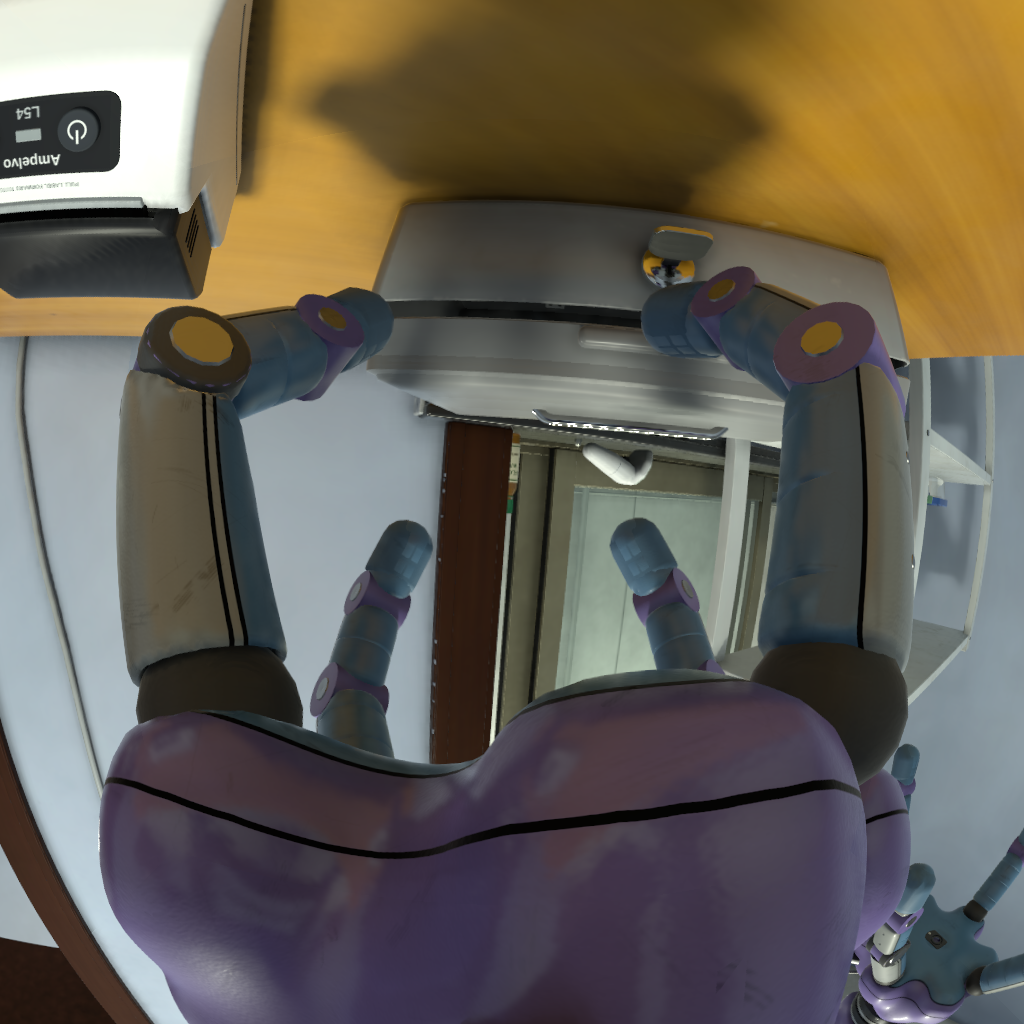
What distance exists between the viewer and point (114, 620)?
1.397 feet

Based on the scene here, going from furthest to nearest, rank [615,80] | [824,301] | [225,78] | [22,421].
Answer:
[22,421]
[824,301]
[615,80]
[225,78]

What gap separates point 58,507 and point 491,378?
1.712 feet

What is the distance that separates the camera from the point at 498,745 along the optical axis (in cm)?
3.6

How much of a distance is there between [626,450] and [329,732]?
2.622ft

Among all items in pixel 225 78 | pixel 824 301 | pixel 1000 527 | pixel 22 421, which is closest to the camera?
pixel 225 78

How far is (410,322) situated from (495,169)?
7.2cm

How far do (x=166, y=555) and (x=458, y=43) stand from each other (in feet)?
0.477

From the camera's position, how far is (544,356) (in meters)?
0.188

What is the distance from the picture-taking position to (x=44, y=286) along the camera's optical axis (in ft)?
0.334

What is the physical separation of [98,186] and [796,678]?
0.533ft

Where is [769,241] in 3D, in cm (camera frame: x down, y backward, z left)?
(-11.9, -17.8, -11.3)

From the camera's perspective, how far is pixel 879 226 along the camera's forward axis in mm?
148

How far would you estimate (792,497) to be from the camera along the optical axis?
0.065m

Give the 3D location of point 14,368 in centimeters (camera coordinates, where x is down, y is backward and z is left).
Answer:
(-15.8, -33.8, 54.6)

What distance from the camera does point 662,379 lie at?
0.185 meters

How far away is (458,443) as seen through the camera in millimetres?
584

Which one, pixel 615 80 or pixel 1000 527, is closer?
pixel 615 80

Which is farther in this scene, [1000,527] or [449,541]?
[1000,527]

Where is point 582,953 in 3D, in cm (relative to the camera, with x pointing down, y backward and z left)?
(2.5, -2.1, -0.4)

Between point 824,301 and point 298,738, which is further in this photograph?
point 824,301

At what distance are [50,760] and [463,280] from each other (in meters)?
0.713

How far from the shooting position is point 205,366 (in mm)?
71
